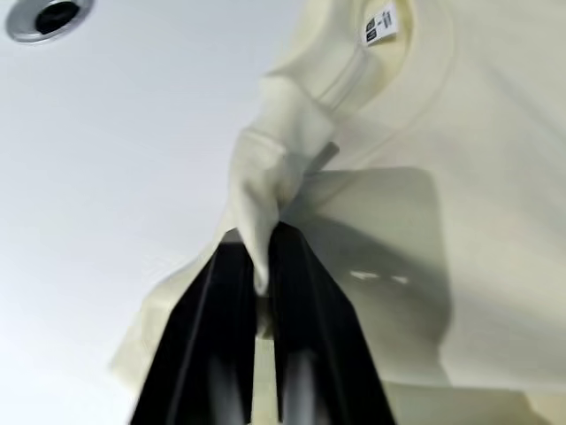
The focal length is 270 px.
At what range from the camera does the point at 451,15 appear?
13.9 cm

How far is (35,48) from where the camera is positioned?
7.01 inches

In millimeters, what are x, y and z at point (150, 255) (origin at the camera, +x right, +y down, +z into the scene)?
(-59, 14, 120)

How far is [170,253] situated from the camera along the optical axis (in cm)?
11.8

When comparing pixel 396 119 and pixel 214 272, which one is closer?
pixel 214 272

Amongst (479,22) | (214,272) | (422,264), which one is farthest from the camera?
(479,22)

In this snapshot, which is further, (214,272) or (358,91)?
(358,91)

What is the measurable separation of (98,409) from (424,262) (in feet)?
0.440

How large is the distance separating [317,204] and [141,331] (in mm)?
86

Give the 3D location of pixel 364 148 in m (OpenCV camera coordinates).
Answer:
(0.033, -0.030, 0.107)

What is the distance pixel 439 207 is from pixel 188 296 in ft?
0.296

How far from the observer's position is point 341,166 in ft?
0.339

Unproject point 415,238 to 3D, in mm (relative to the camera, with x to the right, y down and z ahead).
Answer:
(47, 5, 94)

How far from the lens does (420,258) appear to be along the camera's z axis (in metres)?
0.092

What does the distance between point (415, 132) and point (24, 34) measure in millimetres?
270

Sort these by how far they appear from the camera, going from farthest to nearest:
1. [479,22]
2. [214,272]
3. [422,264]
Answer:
[479,22], [422,264], [214,272]

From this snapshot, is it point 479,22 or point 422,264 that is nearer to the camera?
point 422,264

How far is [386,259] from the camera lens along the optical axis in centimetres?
9.2

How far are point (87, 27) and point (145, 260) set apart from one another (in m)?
0.176

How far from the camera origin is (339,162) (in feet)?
0.340

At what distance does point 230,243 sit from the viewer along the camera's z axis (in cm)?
7.0

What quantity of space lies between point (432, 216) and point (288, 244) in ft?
0.200

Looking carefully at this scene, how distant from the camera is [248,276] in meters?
0.065
